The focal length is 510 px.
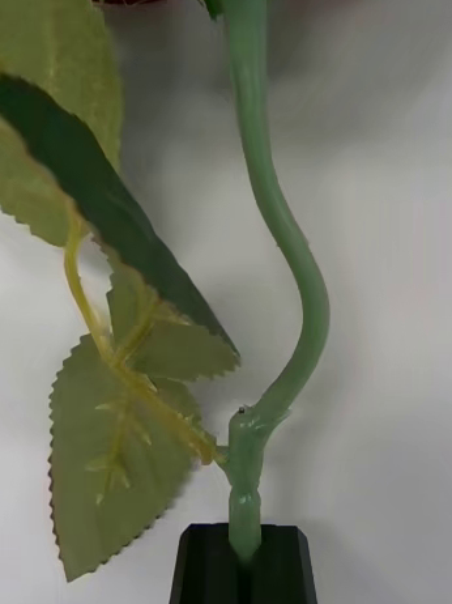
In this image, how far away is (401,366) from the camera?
119mm

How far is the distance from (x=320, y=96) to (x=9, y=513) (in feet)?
0.394

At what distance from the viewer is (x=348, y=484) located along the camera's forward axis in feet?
0.394

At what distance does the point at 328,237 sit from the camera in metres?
0.118

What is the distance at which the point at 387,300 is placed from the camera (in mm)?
118

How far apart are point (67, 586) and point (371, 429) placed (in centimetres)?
7.9

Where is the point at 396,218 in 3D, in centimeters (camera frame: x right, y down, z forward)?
(4.0, -1.9, 11.7)

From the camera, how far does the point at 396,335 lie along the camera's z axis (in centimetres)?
11.8

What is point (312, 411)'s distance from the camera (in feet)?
0.393

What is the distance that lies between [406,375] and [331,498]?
34 millimetres

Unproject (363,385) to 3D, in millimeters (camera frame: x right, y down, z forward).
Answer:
(32, 19, 119)

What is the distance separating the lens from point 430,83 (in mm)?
115

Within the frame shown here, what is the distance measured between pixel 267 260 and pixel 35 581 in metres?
0.090

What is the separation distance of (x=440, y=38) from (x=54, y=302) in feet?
0.357

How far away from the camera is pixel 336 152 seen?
11.7 cm

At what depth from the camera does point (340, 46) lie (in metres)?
0.116

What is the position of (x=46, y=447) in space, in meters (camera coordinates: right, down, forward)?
(-0.041, 0.033, 0.120)

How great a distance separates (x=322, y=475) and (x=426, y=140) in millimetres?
82
